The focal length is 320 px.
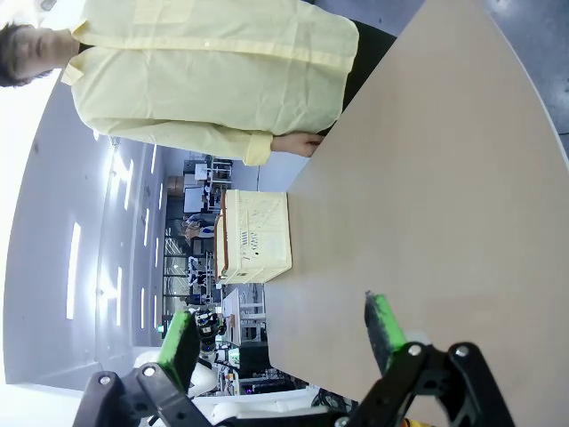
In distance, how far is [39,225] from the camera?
7.116 feet

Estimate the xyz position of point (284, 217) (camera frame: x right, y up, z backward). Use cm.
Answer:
(0.1, 0.4, -100.6)

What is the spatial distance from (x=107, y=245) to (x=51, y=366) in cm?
235.9

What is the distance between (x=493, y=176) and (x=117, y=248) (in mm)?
5279

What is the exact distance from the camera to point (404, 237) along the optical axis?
1.510 ft

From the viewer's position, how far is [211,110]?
0.65 meters

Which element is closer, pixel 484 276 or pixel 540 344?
pixel 540 344

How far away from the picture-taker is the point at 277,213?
1003 millimetres

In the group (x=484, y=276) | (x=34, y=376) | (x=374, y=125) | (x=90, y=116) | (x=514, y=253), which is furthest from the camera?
(x=34, y=376)

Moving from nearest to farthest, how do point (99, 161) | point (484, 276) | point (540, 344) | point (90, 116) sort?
point (540, 344) → point (484, 276) → point (90, 116) → point (99, 161)

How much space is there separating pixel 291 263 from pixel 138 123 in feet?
1.94

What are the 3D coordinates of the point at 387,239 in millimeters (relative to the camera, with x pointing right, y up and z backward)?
(169, -34, -506)

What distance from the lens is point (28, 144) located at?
1.87 m

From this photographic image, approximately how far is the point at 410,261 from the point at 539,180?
0.780ft

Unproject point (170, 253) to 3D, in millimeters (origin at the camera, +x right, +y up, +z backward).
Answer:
(-1916, -573, -5084)

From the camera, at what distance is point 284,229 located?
993 millimetres

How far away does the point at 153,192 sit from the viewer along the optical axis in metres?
4.99

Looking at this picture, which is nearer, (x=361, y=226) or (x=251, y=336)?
(x=361, y=226)

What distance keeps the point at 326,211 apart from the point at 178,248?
15.741 ft

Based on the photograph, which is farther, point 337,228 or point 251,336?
point 251,336

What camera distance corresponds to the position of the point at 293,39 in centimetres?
59.1

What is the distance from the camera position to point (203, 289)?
17.029 ft

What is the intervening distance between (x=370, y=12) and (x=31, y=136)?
2.65 m
